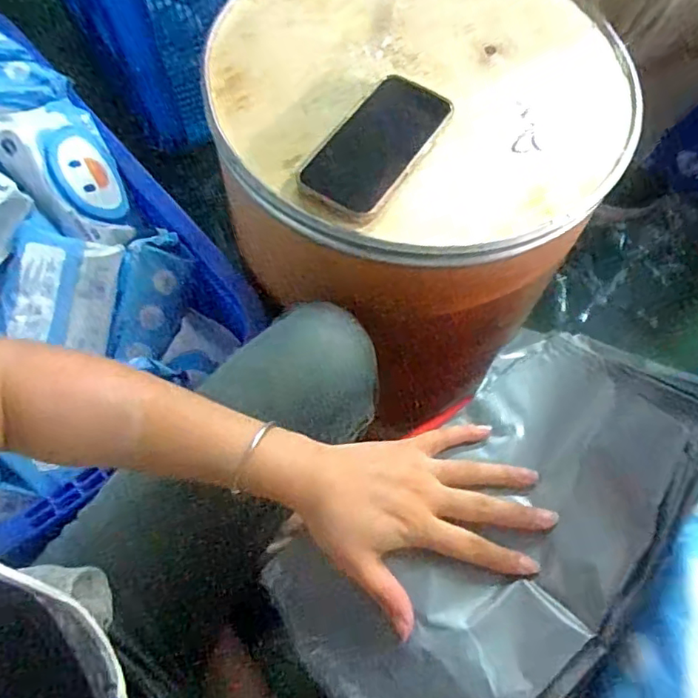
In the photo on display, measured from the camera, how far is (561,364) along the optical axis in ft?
1.484

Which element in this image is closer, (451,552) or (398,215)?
(451,552)

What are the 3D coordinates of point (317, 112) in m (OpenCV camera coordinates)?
(-0.027, -0.217, 0.545)

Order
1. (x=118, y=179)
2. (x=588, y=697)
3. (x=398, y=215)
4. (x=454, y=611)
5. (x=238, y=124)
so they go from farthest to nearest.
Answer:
(x=118, y=179) > (x=238, y=124) > (x=398, y=215) > (x=454, y=611) > (x=588, y=697)

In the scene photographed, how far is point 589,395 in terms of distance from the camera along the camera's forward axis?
415 millimetres

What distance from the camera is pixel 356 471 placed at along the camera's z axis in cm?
40.1

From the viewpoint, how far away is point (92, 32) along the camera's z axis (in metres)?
1.566

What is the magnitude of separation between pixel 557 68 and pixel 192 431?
0.475m

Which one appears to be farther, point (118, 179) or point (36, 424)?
point (118, 179)

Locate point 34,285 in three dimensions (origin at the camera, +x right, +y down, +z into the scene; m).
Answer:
(-0.335, -0.067, 0.639)

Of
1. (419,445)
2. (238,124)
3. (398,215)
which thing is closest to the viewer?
(419,445)

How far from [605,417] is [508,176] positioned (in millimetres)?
231

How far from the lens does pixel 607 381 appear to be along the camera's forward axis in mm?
405

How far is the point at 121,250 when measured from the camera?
2.267ft

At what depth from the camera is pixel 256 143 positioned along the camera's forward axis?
0.534 m

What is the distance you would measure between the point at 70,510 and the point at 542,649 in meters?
0.429

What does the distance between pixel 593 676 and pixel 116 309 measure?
591 millimetres

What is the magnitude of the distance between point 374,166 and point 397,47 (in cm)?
16.5

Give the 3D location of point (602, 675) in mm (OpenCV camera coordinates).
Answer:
(151, 194, 323)

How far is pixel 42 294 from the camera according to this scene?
0.636 m

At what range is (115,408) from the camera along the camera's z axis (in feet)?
1.268

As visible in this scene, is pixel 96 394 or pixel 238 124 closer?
pixel 96 394

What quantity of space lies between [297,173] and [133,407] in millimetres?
243
